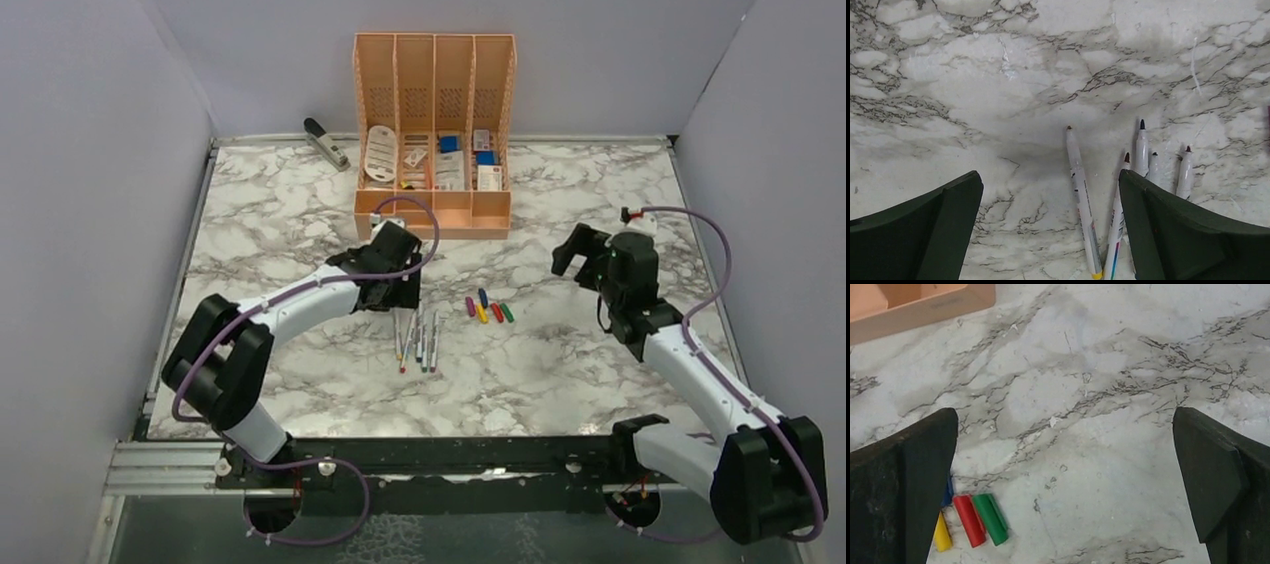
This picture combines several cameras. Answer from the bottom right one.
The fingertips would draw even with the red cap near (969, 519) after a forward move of 1.1 centimeters.
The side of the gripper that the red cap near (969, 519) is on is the left.
